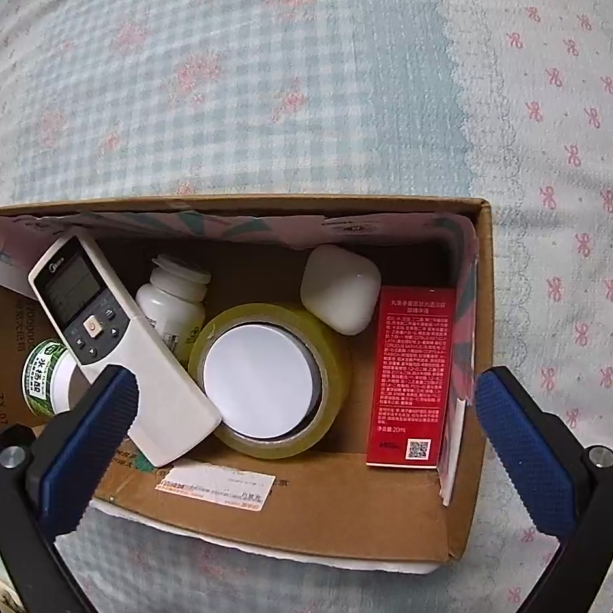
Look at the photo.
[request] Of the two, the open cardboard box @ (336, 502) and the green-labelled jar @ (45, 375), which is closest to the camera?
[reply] The open cardboard box, by the look of it.
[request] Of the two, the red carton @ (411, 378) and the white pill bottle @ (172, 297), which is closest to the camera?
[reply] The red carton, by the look of it.
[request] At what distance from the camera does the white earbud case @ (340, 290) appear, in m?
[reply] The depth is 0.212 meters.
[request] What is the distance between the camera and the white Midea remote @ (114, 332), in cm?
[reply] Maybe 21.9 centimeters.
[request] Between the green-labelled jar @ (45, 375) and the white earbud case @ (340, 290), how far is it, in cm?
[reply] Estimated: 21.0 centimeters.
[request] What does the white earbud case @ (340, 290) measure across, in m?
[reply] I'd put it at 0.044 meters.
